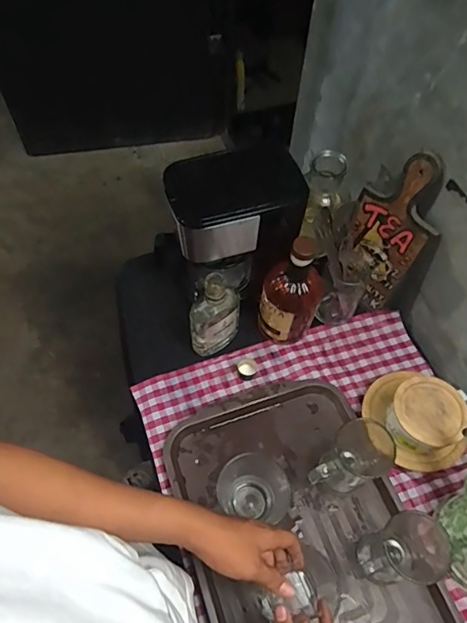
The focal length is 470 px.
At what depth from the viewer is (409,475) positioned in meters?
0.725

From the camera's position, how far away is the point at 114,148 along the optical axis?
2327mm

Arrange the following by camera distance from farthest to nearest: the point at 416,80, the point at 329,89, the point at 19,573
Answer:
1. the point at 329,89
2. the point at 416,80
3. the point at 19,573

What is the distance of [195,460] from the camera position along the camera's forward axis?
2.375 feet

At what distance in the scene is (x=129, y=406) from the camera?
150.7cm

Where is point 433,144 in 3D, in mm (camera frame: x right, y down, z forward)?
(294, -246, 704)

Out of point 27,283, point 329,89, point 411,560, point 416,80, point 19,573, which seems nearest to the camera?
point 19,573

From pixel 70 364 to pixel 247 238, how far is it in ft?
3.555

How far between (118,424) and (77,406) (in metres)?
0.158

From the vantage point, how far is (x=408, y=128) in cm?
76.2

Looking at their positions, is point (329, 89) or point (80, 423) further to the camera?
point (80, 423)

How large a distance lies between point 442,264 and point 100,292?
1331 mm

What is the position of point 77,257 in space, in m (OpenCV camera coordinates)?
(-0.646, -0.224, 1.914)

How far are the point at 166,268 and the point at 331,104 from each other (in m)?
0.495

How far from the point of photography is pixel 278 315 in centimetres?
77.1

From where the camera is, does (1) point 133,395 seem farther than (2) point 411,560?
Yes

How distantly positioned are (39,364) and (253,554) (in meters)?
1.307

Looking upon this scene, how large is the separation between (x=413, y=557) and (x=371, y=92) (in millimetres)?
730

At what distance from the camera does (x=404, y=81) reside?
0.733m

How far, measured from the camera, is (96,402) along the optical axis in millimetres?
1519

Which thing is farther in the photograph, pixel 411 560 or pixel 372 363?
pixel 372 363

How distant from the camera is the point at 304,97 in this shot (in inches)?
43.99

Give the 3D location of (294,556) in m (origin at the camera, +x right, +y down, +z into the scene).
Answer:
(0.070, 0.282, 0.540)
